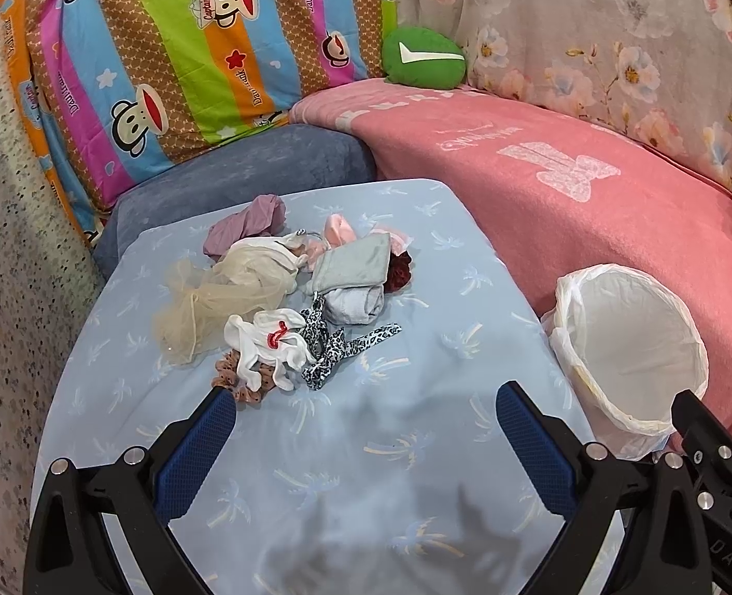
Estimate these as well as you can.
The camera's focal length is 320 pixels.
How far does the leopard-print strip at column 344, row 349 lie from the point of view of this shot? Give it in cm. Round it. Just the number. 30
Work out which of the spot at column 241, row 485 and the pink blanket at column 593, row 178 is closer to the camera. spot at column 241, row 485
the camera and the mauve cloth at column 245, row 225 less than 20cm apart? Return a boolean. false
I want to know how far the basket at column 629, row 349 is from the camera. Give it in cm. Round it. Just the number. 38
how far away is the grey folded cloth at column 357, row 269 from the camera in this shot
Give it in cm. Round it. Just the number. 33
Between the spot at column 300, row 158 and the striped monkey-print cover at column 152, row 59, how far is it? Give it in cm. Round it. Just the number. 58
